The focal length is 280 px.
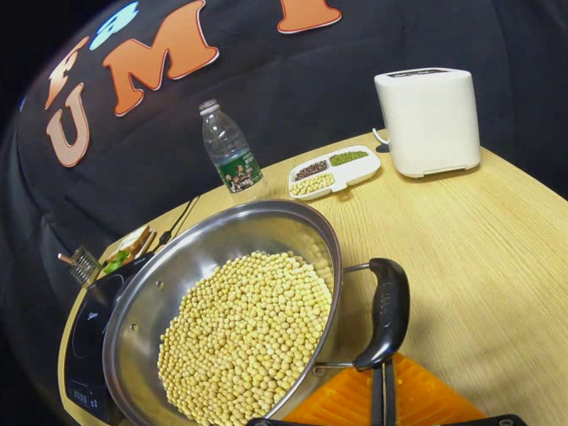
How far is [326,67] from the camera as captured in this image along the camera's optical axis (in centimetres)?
53.5

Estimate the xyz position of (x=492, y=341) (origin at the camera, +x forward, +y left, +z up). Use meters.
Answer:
(0.108, -0.122, -0.092)

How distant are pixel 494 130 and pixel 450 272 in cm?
61.4

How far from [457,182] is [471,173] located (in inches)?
1.22

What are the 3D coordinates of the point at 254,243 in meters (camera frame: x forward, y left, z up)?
(0.299, 0.034, -0.038)

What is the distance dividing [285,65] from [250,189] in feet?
1.275

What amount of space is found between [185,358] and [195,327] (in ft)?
0.130

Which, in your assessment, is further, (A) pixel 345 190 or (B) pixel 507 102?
(B) pixel 507 102

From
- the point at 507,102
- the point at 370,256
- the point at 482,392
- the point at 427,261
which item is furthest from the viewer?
the point at 507,102

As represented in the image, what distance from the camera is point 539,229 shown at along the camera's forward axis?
0.152 metres

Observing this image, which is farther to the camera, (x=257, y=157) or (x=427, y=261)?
(x=257, y=157)

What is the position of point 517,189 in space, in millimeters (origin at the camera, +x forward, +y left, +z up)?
(206, -247, 38)

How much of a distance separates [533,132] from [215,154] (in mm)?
724

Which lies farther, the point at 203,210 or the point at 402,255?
the point at 203,210

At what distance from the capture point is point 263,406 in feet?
0.457

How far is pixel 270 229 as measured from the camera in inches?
11.17

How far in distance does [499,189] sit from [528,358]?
21.5cm

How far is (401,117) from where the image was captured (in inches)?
10.20

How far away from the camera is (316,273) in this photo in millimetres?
230

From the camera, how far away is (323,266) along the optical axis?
0.735 feet

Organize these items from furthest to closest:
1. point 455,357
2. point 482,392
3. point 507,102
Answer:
point 507,102
point 455,357
point 482,392

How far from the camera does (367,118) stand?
591 mm

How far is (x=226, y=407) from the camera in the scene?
0.150 m
